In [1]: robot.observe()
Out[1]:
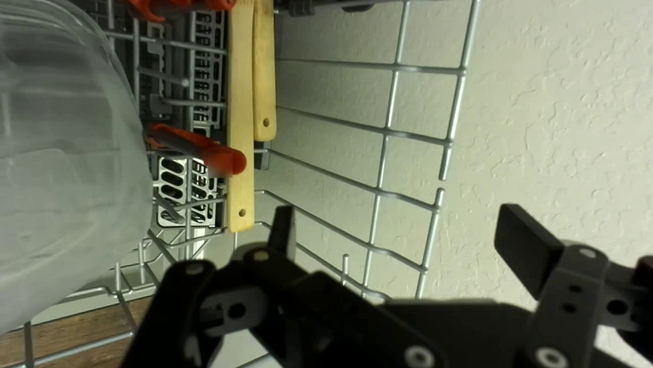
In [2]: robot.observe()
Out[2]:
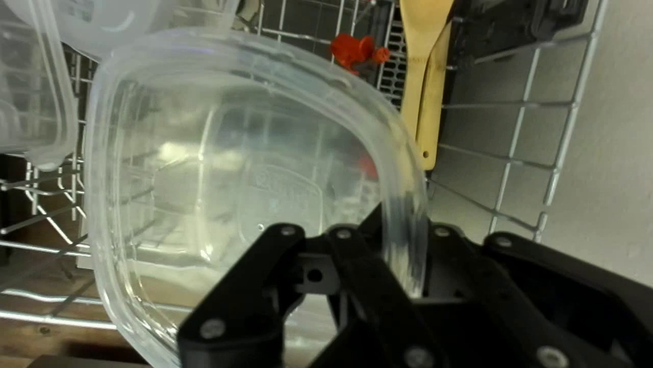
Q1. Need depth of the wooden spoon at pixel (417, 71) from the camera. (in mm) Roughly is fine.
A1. approx. 376 mm

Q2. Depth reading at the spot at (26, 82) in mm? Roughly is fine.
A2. approx. 278 mm

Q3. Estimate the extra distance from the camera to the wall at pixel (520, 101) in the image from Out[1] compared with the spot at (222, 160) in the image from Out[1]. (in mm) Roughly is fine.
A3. approx. 104 mm

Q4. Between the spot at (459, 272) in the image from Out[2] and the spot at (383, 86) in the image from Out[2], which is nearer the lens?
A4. the spot at (459, 272) in the image from Out[2]

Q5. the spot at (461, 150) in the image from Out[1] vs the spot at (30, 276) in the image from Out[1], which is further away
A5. the spot at (461, 150) in the image from Out[1]

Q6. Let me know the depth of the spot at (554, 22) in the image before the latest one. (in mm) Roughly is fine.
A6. approx. 291 mm

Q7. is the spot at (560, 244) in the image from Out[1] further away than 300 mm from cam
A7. nope

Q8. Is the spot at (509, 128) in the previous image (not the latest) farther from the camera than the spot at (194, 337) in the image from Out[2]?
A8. yep

